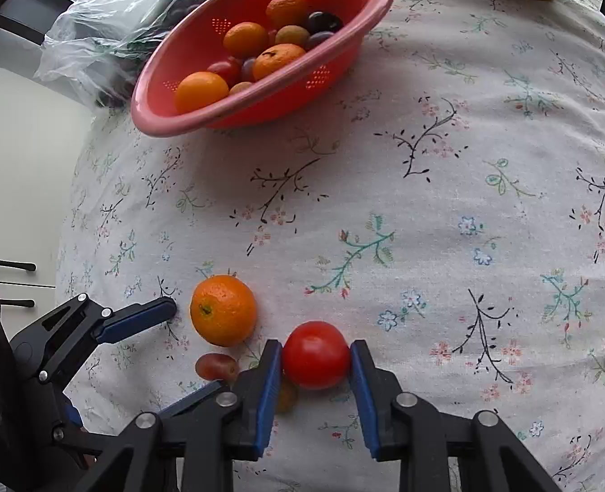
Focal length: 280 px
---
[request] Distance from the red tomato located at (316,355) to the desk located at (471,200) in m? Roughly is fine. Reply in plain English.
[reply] Taking depth into account, the desk located at (471,200) and the red tomato located at (316,355) are 0.10 m apart.
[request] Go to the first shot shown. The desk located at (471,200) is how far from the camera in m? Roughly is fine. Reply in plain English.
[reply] Measured from the camera, the desk located at (471,200) is 0.12 m away.
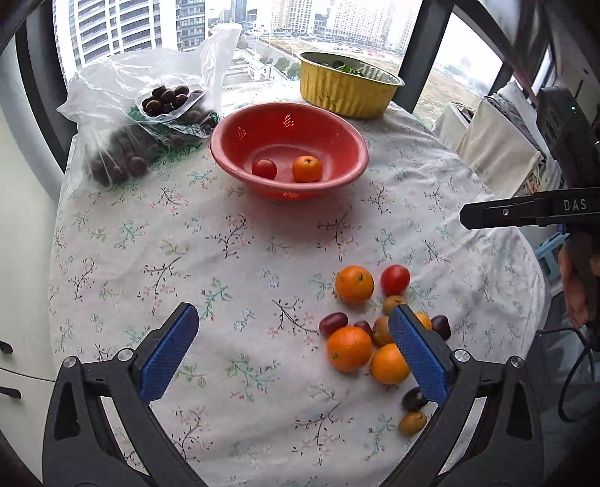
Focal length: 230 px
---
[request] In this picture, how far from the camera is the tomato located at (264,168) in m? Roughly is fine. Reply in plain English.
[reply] The image puts the tomato located at (264,168) at a depth of 0.27 m.
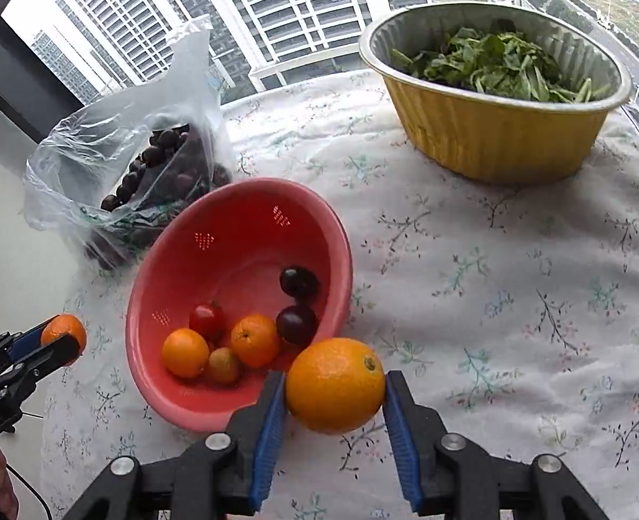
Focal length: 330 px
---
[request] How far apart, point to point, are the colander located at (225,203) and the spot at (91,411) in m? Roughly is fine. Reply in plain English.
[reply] A straight line from the colander located at (225,203) to the spot at (91,411) would be 0.29 m long.
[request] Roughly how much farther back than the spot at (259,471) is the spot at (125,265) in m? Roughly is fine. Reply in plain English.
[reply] In this image, the spot at (125,265) is behind the spot at (259,471) by roughly 0.30 m.
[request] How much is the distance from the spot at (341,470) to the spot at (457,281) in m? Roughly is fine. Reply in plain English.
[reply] A straight line from the spot at (341,470) to the spot at (457,281) would be 0.16 m long.
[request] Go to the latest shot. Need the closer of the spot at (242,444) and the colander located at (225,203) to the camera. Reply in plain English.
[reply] Depth-wise, of the spot at (242,444) and the colander located at (225,203), the nearer is the spot at (242,444).
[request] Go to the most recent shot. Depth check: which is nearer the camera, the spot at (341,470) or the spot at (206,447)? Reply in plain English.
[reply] Depth-wise, of the spot at (341,470) and the spot at (206,447), the nearer is the spot at (206,447).
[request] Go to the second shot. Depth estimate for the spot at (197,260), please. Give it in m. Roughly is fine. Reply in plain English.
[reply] The spot at (197,260) lies at roughly 0.23 m from the camera.
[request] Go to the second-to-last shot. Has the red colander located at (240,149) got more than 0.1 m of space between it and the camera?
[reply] Yes.
